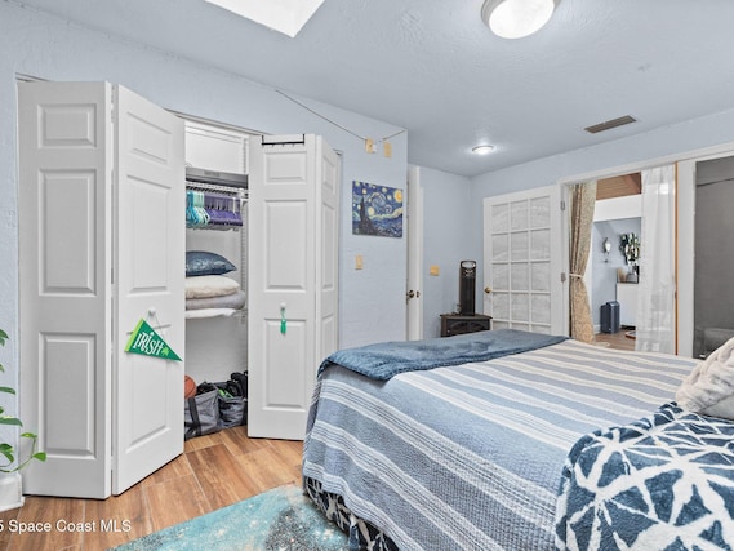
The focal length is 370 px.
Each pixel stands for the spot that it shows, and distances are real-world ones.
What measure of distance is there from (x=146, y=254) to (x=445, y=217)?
12.5ft

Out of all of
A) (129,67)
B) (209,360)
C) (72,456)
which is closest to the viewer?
(72,456)

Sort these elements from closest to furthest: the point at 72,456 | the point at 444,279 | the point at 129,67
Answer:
1. the point at 72,456
2. the point at 129,67
3. the point at 444,279

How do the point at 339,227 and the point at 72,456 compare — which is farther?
the point at 339,227

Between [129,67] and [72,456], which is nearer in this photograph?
[72,456]

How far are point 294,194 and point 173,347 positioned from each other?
1.23 metres

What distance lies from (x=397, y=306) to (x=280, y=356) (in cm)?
133

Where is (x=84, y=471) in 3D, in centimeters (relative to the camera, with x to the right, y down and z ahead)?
(-140, 97, 184)

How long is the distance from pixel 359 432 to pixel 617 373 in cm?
107

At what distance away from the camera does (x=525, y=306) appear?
442 cm

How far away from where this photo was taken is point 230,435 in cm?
258

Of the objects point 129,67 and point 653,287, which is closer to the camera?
point 129,67

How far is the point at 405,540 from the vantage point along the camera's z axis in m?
1.13

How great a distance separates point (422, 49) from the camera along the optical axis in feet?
7.57

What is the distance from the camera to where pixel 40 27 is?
1.99 m

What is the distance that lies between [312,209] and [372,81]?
3.47 feet

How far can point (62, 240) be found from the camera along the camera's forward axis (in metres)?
1.86

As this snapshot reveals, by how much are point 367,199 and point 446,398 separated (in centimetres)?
233

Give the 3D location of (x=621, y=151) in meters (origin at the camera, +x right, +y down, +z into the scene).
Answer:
(2.55, -1.24, 3.71)

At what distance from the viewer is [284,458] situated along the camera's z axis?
2245 millimetres

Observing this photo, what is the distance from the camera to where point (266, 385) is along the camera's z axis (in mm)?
2550

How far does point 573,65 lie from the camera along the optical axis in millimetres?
2464

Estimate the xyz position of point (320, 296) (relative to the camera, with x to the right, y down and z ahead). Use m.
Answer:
(-0.32, 0.14, 2.58)
